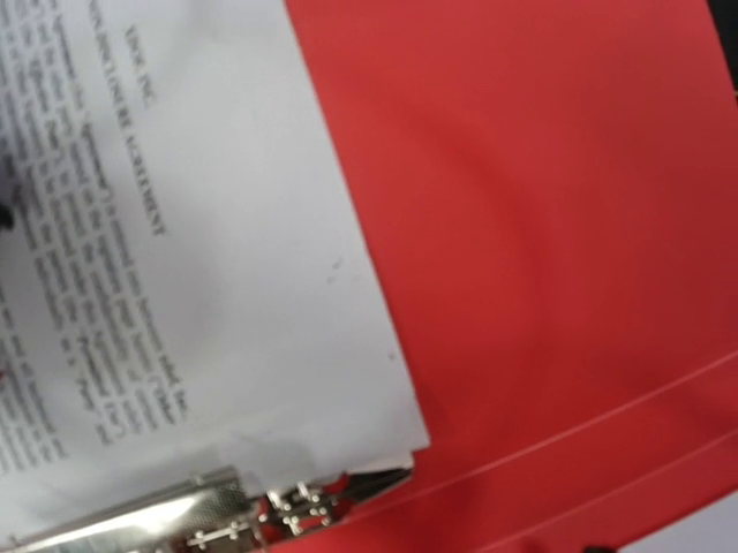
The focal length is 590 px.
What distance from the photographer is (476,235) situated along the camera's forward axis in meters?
0.138

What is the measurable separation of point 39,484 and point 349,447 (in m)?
0.078

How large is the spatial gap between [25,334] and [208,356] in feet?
0.147

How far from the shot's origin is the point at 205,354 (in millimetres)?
131

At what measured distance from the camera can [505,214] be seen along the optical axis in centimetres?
13.8

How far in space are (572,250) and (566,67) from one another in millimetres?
44

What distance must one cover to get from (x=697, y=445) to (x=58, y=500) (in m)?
0.167

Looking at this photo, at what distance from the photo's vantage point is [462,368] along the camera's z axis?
0.140 meters

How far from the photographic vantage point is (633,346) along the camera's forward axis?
0.468ft

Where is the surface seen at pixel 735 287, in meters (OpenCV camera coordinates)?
(0.100, 0.003, 0.142)

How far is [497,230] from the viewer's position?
0.138 m

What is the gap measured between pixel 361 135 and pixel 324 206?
0.062 feet

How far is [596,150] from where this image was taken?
13.6 cm

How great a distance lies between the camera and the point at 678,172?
0.137m

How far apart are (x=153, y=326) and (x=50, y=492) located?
52 millimetres

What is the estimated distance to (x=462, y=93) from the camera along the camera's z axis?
0.133m

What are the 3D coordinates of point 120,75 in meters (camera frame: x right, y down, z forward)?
(-0.055, -0.046, 0.124)

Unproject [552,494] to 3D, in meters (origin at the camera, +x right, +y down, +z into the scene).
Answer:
(0.049, 0.056, 0.142)
